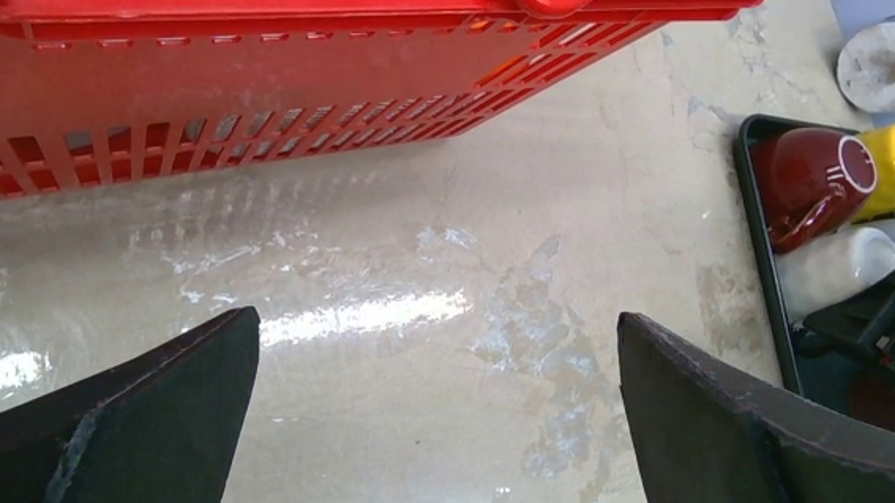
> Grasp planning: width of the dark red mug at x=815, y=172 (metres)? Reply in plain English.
The span of the dark red mug at x=815, y=172 from edge to edge is 0.104 m.
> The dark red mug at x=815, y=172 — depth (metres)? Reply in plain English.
Looking through the camera, the dark red mug at x=815, y=172 is about 0.556 m away.
